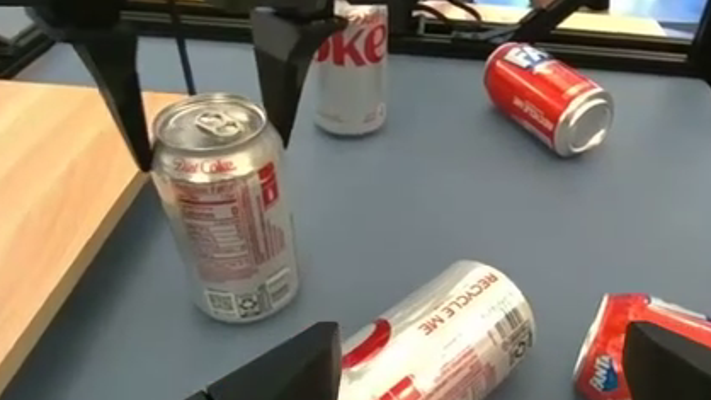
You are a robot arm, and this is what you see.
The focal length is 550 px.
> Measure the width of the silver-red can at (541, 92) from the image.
6.4 cm or so.
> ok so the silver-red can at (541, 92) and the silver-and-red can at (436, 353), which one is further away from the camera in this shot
It's the silver-red can.
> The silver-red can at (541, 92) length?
Probably 12.9 cm.
